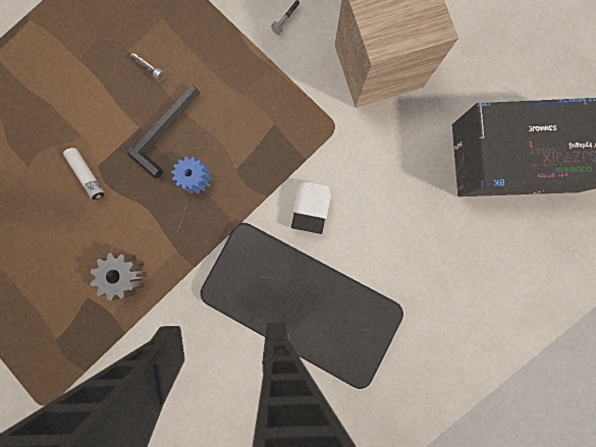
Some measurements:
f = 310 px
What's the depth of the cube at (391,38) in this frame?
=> around 19.6 cm
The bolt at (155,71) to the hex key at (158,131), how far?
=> around 4.9 cm
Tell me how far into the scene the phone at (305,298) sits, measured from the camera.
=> around 22.7 cm
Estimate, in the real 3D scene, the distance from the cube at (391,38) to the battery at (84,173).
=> around 24.2 cm
